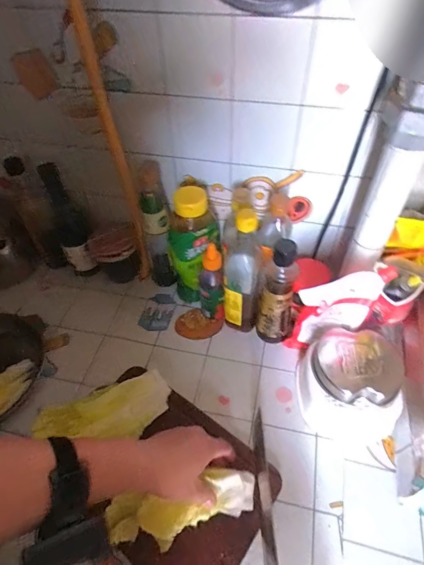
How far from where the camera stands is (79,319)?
694 millimetres

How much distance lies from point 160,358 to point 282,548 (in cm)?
33.8

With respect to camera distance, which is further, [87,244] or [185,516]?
[87,244]

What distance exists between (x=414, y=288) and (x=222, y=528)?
427 millimetres

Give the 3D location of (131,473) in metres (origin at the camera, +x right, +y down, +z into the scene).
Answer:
(-0.089, 0.212, 0.391)

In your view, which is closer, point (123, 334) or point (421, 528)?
point (421, 528)

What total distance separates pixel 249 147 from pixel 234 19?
6.67 inches

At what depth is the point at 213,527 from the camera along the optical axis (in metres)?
0.45

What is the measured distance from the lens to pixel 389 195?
469 mm

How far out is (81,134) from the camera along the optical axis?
1.964ft

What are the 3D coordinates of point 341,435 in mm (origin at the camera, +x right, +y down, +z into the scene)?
(199, 235, 541)

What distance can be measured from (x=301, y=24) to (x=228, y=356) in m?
0.50

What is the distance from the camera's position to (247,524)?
451mm

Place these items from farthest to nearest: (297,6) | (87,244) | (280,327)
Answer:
(87,244), (280,327), (297,6)

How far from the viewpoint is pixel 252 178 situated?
59.8 cm

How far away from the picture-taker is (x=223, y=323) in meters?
0.68

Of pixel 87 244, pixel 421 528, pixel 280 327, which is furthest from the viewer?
pixel 87 244

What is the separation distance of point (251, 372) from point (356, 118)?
42.8 centimetres

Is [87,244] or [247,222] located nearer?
[247,222]

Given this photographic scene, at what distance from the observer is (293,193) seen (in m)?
0.60

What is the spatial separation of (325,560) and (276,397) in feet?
0.71

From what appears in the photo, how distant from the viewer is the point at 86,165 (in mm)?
642

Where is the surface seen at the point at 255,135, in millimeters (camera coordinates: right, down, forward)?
(68, -228, 549)
